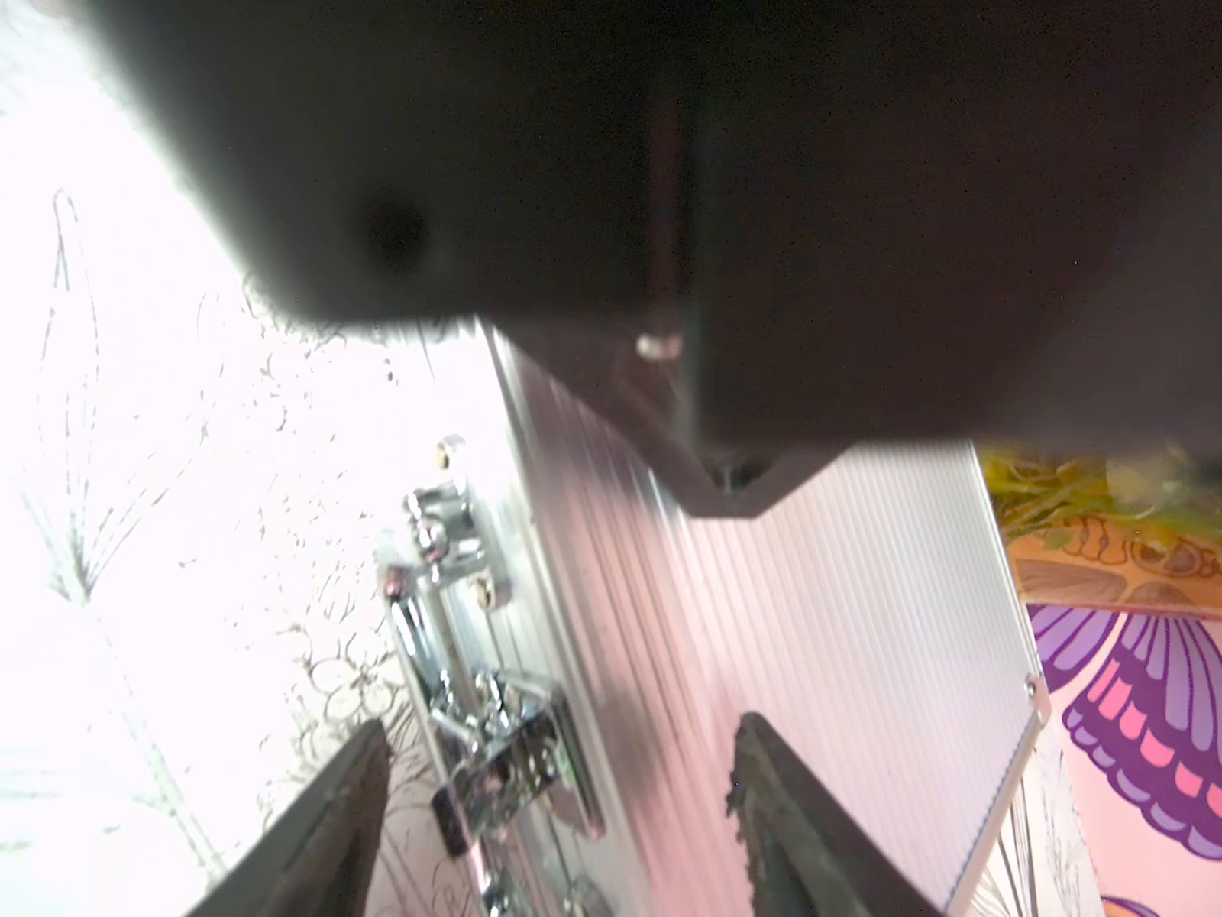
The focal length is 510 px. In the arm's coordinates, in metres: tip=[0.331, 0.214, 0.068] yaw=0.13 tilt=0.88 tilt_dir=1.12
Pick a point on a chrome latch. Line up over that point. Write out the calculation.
Chrome latch: pixel (509, 763)
Going straight down, the gripper lands at: (544, 733)
Offset right in the picture ≈ -0.003 m
Offset up in the picture ≈ -0.007 m
Picture right, in the arm's axes = (cos(yaw), sin(yaw)) = (cos(0.13), sin(0.13)) = (0.992, 0.130)
Picture up, in the arm's axes = (-sin(yaw), cos(yaw)) = (-0.130, 0.992)
Move = offset right × picture right + offset up × picture up = -0.003 × (0.992, 0.130) + (-0.007) × (-0.130, 0.992) = (-0.002, -0.007) m
Goal = tip + move = (0.331, 0.214) + (-0.002, -0.007) = (0.329, 0.207) m
Length of the move = √((-0.002)² + (-0.007)²) = 0.007 m
Lined up to begin with (within 0.02 m)? 0.007 < 0.02, so yes
